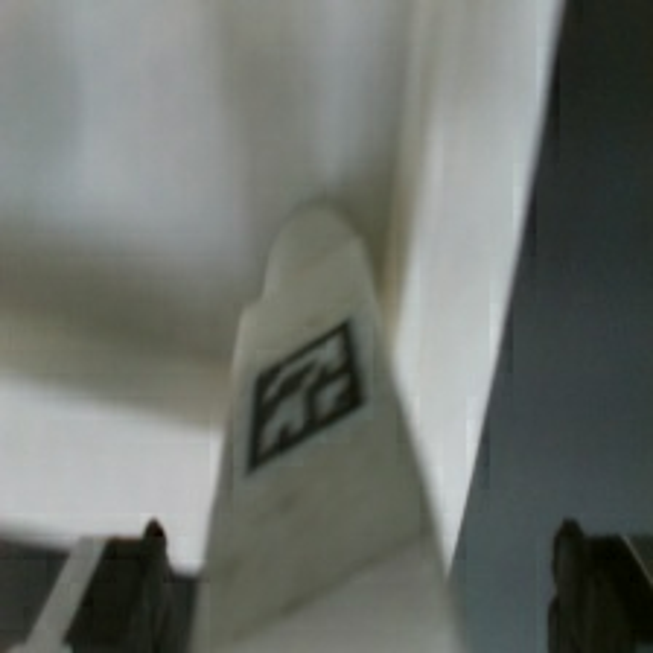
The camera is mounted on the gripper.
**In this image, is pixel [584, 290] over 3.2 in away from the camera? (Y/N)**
Y

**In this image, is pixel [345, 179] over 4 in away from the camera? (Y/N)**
Y

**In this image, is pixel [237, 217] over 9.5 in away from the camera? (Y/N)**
N

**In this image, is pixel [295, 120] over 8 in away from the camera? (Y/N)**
N

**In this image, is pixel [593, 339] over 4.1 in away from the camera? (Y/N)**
Y

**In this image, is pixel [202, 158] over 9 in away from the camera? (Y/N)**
N

